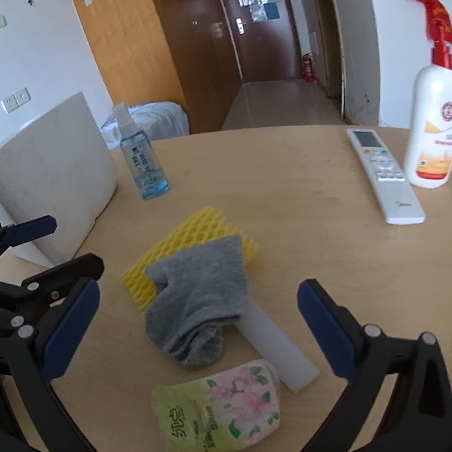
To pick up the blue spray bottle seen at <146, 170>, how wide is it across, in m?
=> Maybe 0.035 m.
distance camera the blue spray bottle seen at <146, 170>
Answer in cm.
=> It's roughly 28.9 cm from the lens.
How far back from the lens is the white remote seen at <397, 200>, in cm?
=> 17.1 cm.
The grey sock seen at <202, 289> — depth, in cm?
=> Roughly 14.9 cm.
